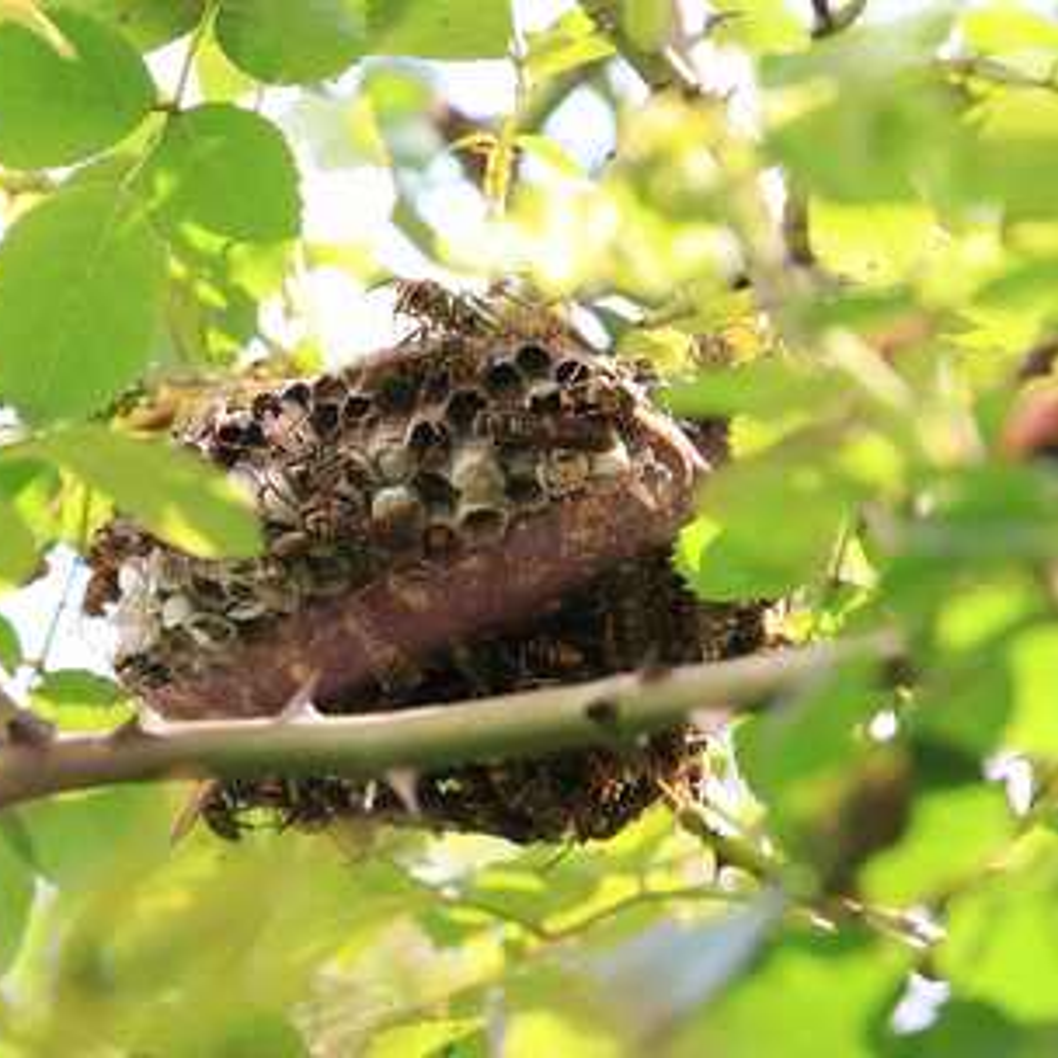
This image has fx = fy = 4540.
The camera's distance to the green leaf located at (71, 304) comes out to 30.8 in.
